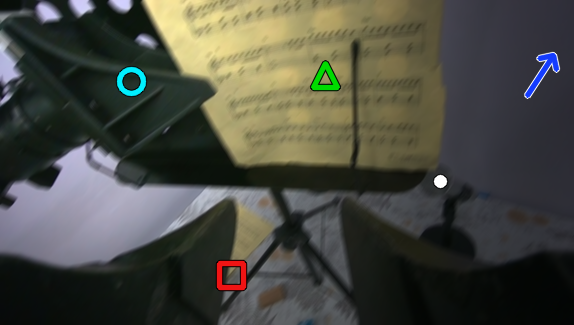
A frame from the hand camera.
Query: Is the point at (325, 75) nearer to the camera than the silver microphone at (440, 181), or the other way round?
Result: The point at (325, 75).
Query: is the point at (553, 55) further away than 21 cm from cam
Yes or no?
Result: Yes.
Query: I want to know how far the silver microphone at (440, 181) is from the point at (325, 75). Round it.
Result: 29 cm.
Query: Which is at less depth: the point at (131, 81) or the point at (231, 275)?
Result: The point at (131, 81).
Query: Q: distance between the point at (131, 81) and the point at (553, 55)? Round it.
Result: 59 cm.
